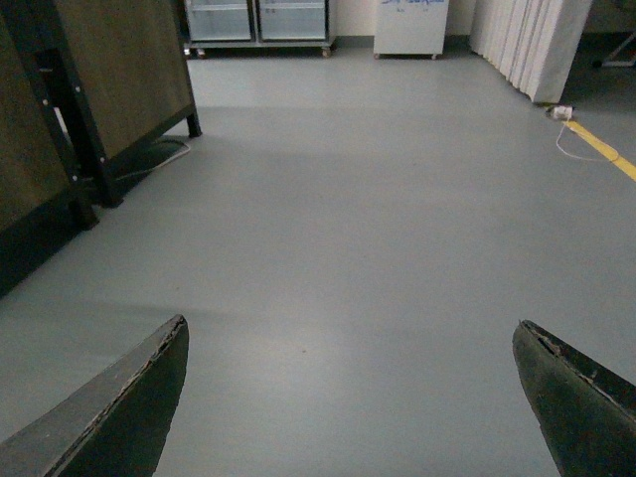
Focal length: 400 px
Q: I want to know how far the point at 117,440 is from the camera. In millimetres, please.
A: I'd say 70 millimetres.
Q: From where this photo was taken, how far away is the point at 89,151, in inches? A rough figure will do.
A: That's 46 inches.
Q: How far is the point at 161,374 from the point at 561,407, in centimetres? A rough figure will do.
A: Close to 8 centimetres.
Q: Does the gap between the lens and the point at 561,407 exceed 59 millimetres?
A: Yep.
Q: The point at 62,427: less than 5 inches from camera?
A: Yep.
